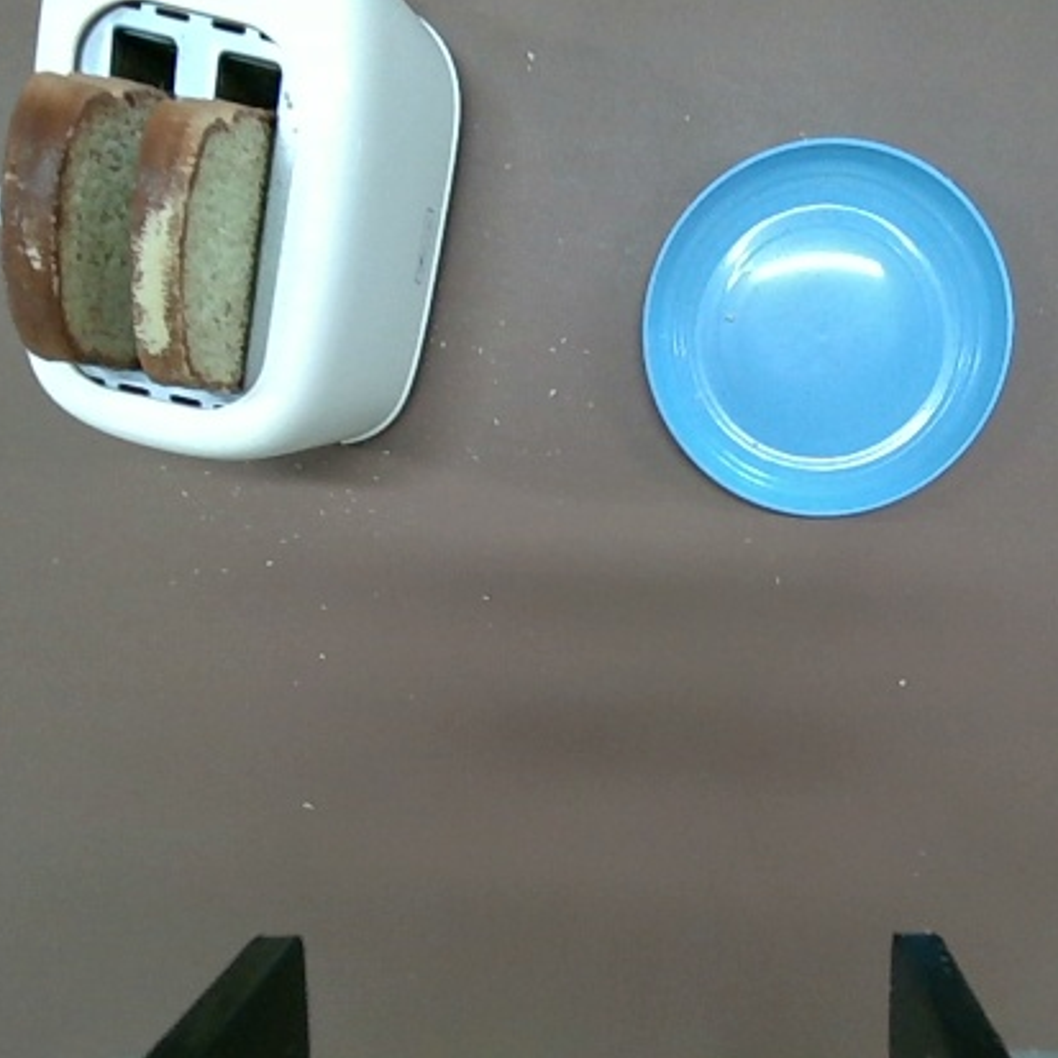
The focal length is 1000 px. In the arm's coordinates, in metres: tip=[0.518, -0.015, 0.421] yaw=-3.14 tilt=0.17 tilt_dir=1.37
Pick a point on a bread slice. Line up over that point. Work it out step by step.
Bread slice: at (208, 147)
Going straight down, the gripper lands at: (672, 500)
Offset right in the picture: about -0.152 m
Offset up in the picture: about 0.162 m
Picture right, in the arm's axes = (cos(yaw), sin(yaw)) = (cos(-3.14), sin(-3.14)) = (-1.000, -0.002)
Picture up, in the arm's axes = (-sin(yaw), cos(yaw)) = (0.002, -1.000)
Move = offset right * picture right + offset up * picture up = -0.152 * (-1.000, -0.002) + 0.162 * (0.002, -1.000) = (0.152, -0.162) m
New position = tip + move = (0.518, -0.015) + (0.152, -0.162) = (0.670, -0.177) m
Length of the move = sqrt(0.152^2 + (-0.162)^2) = 0.222 m
Already lined up (within 0.02 m)? 0.222 >= 0.02, so no
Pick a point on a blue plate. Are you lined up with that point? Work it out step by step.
Blue plate: at (828, 306)
Going straight down, the gripper lands at: (672, 500)
Offset right in the picture: about 0.087 m
Offset up in the picture: about 0.108 m
Picture right, in the arm's axes = (cos(yaw), sin(yaw)) = (cos(-3.14), sin(-3.14)) = (-1.000, -0.002)
Picture up, in the arm's axes = (-sin(yaw), cos(yaw)) = (0.002, -1.000)
Move = offset right * picture right + offset up * picture up = 0.087 * (-1.000, -0.002) + 0.108 * (0.002, -1.000) = (-0.087, -0.108) m
New position = tip + move = (0.518, -0.015) + (-0.087, -0.108) = (0.431, -0.123) m
Length of the move = sqrt((-0.087)^2 + (-0.108)^2) = 0.139 m
Lined up (within 0.02 m)? 0.139 >= 0.02, so no
